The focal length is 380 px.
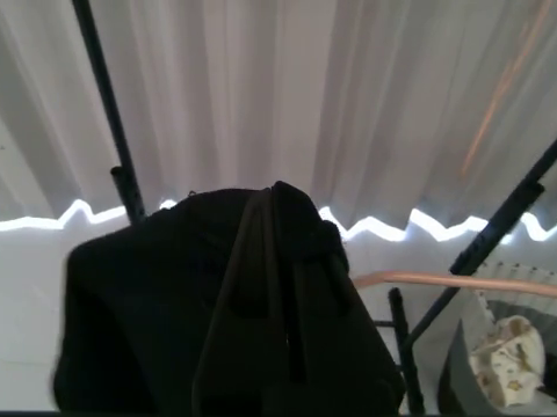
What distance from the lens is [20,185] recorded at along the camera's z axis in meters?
1.29

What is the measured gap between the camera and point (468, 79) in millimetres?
1103

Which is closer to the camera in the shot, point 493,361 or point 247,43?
point 493,361

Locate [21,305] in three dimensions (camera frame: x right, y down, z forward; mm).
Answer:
(-858, 325, 1180)

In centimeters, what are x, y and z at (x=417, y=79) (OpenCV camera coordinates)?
(38.5, -36.2, 109.4)

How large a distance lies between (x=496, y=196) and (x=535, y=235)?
26.6 cm

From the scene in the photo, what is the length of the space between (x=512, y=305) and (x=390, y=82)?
66.3 centimetres

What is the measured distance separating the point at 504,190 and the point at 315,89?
85.2cm

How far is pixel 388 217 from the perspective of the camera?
60.10 inches

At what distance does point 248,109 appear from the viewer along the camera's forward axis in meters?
1.15

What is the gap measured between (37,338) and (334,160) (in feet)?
3.73

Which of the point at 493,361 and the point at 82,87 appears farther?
the point at 82,87

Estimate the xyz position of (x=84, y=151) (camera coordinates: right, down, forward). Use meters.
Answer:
(-0.665, -0.197, 1.238)

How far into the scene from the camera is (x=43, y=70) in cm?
101.2

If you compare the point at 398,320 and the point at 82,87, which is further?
the point at 398,320

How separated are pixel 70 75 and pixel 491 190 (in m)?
1.48

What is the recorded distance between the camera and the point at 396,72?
107.3 centimetres

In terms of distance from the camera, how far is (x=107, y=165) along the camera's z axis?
50.49 inches

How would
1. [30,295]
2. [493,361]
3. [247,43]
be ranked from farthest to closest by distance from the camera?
[30,295] > [247,43] > [493,361]

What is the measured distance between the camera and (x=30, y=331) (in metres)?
1.13

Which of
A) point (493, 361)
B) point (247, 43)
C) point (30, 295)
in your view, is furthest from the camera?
point (30, 295)

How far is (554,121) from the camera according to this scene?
1226 mm

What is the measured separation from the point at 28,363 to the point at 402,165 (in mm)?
1367
